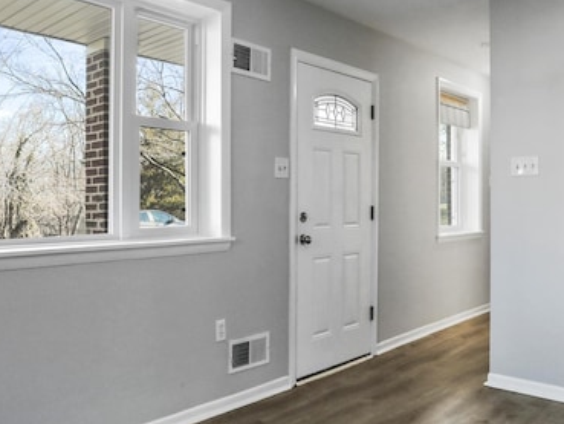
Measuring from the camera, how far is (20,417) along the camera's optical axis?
2.31 m

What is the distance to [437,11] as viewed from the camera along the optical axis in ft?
12.6

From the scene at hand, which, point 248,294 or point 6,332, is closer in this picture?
point 6,332

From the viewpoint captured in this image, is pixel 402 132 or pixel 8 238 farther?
pixel 402 132

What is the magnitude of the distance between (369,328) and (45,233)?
258 cm

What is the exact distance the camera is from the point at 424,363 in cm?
407

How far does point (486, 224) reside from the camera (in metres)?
5.81

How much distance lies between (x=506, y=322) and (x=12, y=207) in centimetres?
296

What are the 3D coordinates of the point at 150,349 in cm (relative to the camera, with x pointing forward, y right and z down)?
(278, -66, 69)

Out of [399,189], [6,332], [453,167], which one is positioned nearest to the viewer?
[6,332]

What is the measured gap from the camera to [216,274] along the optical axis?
3.10 meters

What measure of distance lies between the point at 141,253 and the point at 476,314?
394 cm

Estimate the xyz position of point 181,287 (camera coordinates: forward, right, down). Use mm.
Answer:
(2915, -535, 393)

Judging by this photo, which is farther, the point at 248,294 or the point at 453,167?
the point at 453,167

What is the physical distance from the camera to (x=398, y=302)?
14.9 ft

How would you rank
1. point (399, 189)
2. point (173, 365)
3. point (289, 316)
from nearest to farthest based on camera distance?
point (173, 365)
point (289, 316)
point (399, 189)

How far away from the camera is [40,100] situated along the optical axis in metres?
2.50

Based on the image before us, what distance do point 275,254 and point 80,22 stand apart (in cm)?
174

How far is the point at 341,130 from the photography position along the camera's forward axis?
3978mm

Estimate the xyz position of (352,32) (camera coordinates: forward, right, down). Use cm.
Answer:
(406, 52, -133)

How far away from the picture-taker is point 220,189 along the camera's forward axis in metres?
3.10

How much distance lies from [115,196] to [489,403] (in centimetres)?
244

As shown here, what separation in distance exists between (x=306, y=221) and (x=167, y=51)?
1.43m
